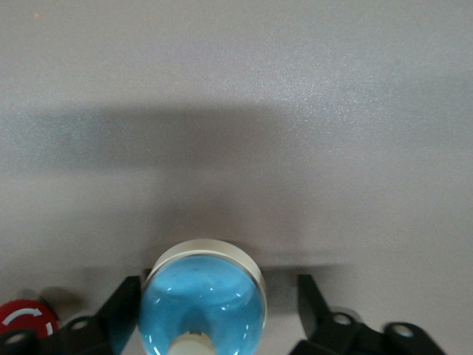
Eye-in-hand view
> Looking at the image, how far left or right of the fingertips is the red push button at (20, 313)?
left by 10 centimetres
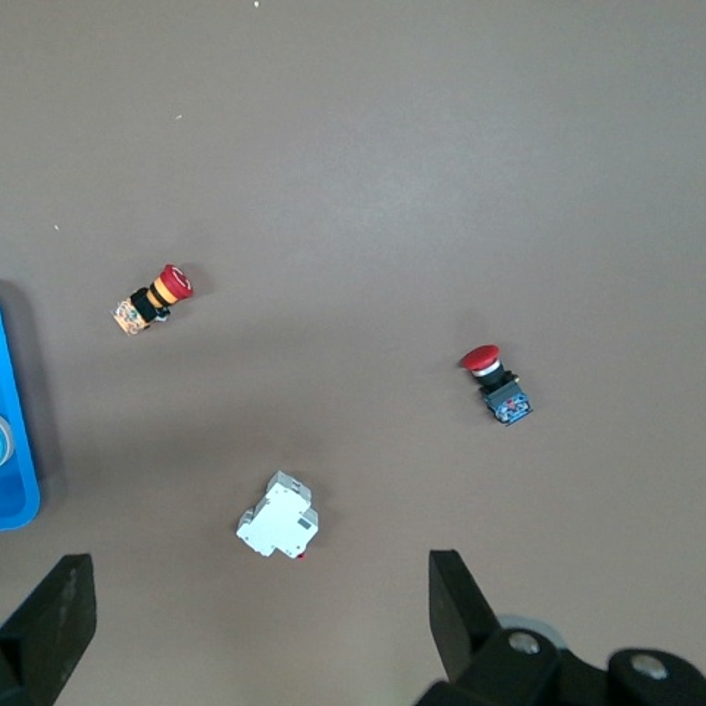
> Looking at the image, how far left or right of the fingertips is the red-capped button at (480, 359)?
right by 19 centimetres
